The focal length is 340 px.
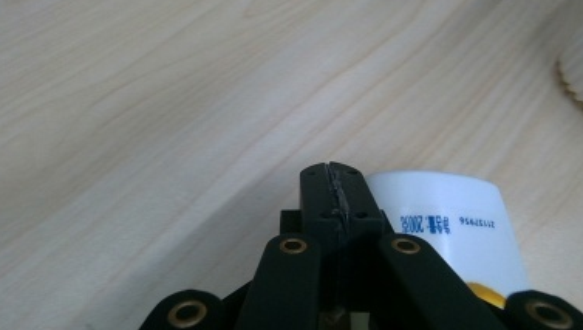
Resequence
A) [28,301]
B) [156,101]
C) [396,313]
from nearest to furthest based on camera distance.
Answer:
1. [396,313]
2. [28,301]
3. [156,101]

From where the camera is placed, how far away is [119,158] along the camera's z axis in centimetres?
12.4

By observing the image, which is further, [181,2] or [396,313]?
[181,2]

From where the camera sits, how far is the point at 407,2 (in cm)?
17.8

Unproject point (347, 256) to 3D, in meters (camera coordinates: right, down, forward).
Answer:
(0.013, 0.021, 0.078)

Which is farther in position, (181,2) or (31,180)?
(181,2)

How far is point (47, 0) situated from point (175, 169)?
0.097m

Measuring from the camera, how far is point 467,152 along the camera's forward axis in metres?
0.147

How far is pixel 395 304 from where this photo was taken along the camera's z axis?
0.063 m

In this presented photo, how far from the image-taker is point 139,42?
0.145 m

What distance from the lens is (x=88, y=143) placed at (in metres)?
0.125

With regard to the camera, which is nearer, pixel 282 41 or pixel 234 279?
pixel 234 279

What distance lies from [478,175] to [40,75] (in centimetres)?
18.3

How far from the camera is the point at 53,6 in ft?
0.476

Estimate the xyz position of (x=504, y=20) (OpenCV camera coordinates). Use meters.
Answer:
(0.119, -0.080, 0.184)

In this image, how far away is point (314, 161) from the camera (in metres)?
0.135

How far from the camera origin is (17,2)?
144 millimetres

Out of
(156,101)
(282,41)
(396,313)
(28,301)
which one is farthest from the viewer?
(282,41)

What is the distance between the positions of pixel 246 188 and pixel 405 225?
6.0 centimetres

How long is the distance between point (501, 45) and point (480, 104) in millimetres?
44

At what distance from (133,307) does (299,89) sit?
0.103 m

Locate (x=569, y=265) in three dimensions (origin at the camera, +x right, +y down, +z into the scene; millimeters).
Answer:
(113, 41, 132)
